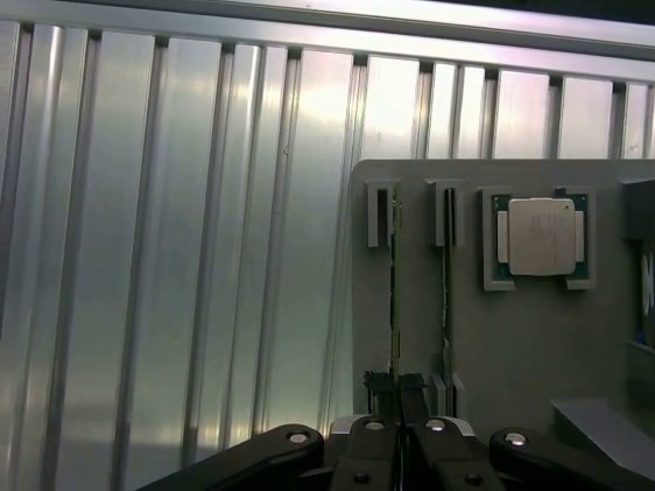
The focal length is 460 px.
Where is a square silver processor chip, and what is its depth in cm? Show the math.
Pixel: (542, 223)
Endpoints: (541, 199), (543, 276)
Size in the image = √((543 - 541)² + (276 - 199)²) = 77 px
Physical size ≈ 4.3 cm
Distance = focal length · physical size / size in the image = 460 · 4.3 / 77 = 25.7 cm
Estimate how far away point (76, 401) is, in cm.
26.3
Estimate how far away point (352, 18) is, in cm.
27.4
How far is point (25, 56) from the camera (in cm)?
27.1
